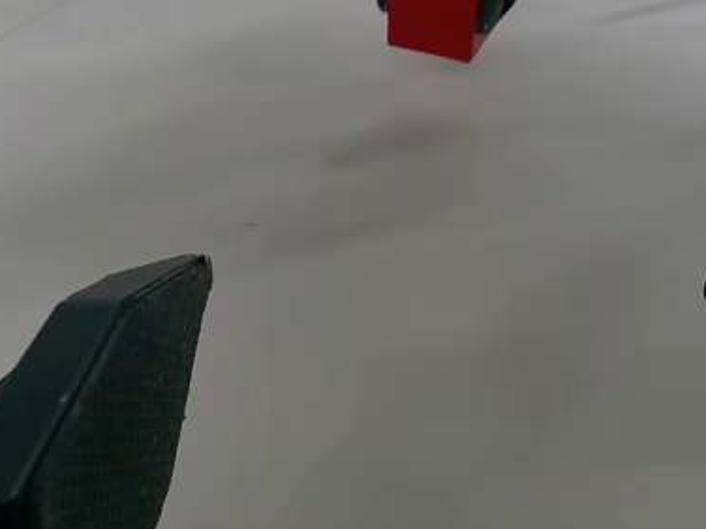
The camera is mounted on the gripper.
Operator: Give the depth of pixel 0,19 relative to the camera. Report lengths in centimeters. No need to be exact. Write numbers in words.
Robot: thirty-seven centimetres
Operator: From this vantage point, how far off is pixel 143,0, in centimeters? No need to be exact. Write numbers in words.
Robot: thirty-eight centimetres
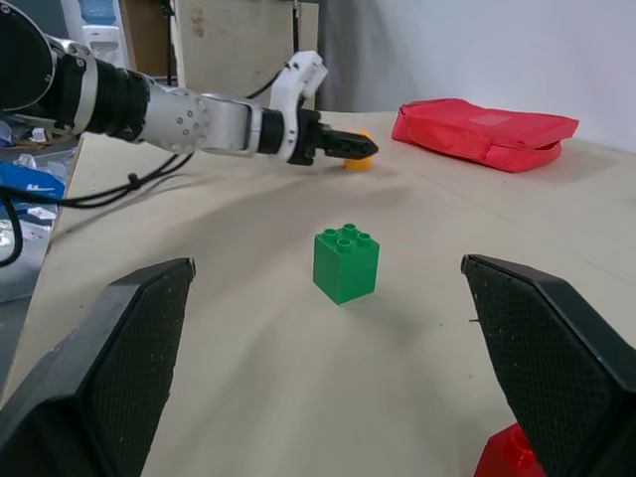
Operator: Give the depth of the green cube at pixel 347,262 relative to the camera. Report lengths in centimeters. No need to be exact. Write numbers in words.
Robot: twenty-five centimetres
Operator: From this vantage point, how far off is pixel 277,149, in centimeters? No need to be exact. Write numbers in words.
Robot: forty-three centimetres
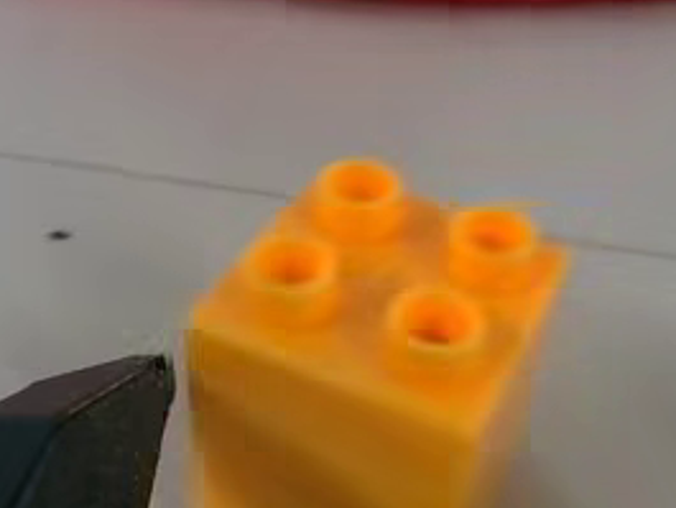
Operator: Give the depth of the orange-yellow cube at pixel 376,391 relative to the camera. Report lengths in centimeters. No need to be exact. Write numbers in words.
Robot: ten centimetres
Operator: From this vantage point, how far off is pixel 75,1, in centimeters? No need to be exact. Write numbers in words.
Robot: twenty-six centimetres
